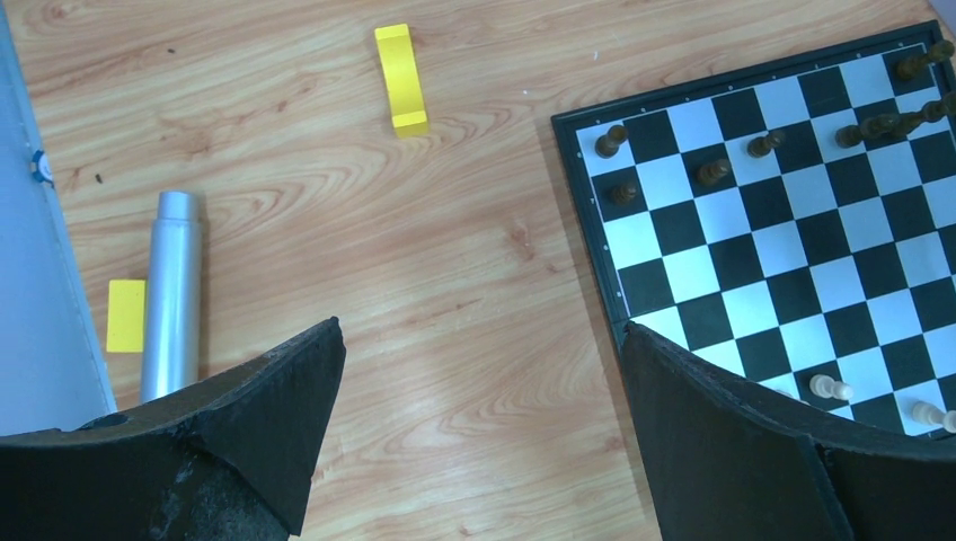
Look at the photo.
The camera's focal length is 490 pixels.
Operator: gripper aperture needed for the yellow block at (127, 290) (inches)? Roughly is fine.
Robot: 1
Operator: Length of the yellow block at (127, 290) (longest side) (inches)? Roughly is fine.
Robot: 2
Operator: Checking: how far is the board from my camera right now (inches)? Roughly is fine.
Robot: 14
